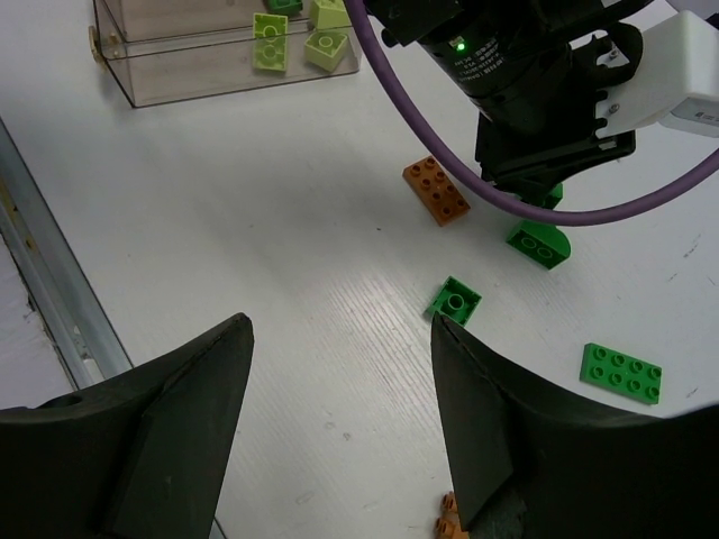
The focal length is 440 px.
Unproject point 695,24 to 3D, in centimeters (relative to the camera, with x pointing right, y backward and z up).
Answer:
(17.1, -22.3, 12.8)

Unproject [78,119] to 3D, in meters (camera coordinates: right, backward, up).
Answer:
(-0.258, -0.399, 0.144)

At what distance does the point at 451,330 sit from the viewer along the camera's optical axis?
0.127 metres

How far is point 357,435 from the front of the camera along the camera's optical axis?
334mm

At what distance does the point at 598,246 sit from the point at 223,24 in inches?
17.03

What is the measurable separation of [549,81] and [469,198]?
166 mm

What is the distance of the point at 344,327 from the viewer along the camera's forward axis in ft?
1.181

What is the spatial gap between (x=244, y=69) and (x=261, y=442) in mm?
325

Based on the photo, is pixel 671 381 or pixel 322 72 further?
pixel 322 72

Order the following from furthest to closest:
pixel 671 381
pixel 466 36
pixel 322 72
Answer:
pixel 322 72 > pixel 671 381 > pixel 466 36

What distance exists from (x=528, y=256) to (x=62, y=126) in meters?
0.439

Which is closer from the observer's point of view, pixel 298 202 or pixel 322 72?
pixel 298 202

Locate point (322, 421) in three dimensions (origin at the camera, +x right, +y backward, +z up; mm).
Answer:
(-28, -335, -111)

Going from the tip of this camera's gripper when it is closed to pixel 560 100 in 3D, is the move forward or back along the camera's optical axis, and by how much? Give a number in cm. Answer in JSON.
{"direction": "forward", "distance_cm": 11.2}

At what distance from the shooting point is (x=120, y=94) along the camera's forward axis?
412mm

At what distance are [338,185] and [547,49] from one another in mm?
213

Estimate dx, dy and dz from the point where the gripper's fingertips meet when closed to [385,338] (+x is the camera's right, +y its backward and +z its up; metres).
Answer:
(0.028, -0.211, -0.034)

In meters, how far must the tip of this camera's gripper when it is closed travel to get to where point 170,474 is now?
0.074

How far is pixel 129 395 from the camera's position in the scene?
0.079 meters

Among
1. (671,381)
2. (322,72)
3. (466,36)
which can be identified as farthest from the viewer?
(322,72)

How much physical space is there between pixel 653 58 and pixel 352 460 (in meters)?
0.316

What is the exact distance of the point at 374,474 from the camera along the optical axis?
0.326m

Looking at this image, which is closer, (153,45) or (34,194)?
(34,194)

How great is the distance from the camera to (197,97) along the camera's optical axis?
41.9cm

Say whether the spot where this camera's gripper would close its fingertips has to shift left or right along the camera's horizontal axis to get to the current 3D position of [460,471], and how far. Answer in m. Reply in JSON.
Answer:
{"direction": "right", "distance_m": 0.031}

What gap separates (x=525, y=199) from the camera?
1.193 ft

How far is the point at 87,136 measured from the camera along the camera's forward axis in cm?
39.4
